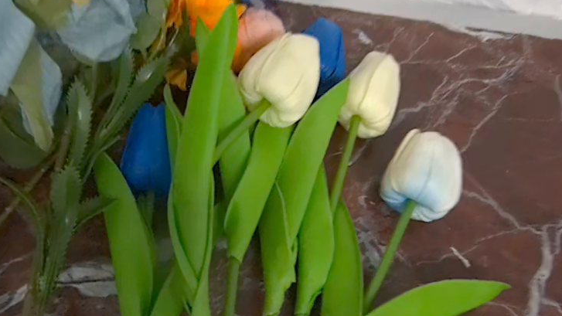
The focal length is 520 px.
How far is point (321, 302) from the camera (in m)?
0.252
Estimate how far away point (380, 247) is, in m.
0.268
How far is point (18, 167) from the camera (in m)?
0.257
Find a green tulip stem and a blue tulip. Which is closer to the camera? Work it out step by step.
Green tulip stem: pixel (354, 122), depth ≈ 28.1 cm
Blue tulip: pixel (148, 154), depth ≈ 24.5 cm
Depths: 24.5 < 28.1
Closer to the camera: blue tulip
